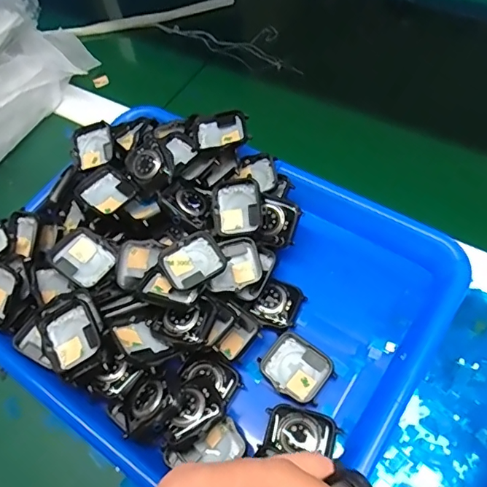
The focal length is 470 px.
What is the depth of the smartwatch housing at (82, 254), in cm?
34.2
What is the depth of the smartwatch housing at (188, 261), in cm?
34.0
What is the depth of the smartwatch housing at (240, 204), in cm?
35.7
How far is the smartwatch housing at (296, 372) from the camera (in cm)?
32.3
